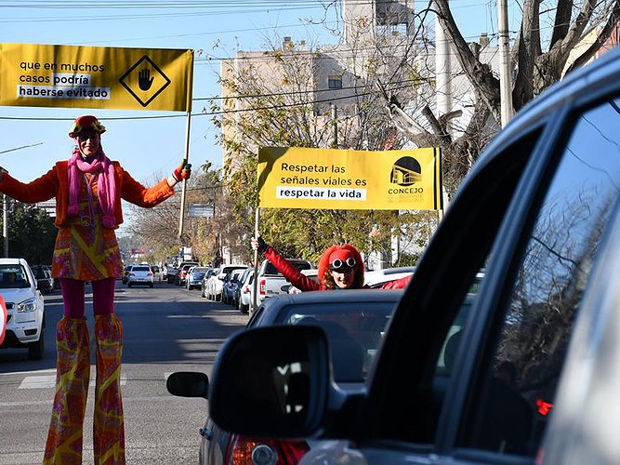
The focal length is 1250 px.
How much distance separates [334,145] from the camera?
1578 inches

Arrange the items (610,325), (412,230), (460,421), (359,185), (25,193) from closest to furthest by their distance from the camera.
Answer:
(610,325)
(460,421)
(25,193)
(359,185)
(412,230)

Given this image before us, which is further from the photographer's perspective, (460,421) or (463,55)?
(463,55)

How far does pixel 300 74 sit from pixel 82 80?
31555 millimetres

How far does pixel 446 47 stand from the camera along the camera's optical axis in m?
32.1

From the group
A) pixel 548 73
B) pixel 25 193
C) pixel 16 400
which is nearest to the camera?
pixel 25 193

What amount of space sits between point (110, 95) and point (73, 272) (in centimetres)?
273

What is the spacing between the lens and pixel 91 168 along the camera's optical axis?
7.62m

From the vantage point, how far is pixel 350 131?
41.4 m

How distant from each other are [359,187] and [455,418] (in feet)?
71.8

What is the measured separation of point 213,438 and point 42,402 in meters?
8.49

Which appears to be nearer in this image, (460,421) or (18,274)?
(460,421)

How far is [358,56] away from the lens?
131ft

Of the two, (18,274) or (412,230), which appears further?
(412,230)

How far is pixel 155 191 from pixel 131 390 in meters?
7.77

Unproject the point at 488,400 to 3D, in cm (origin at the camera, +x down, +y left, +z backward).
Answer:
(28, -30, -209)

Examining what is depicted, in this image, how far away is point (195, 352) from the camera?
21.2m

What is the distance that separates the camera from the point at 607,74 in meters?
1.67

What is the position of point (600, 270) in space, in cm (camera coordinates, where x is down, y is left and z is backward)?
(4, -31, -131)

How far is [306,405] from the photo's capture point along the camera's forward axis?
2379 mm

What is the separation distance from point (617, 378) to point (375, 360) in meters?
1.43

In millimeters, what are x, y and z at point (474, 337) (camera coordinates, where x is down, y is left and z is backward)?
(178, -280, -2131)

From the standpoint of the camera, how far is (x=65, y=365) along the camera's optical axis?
291 inches
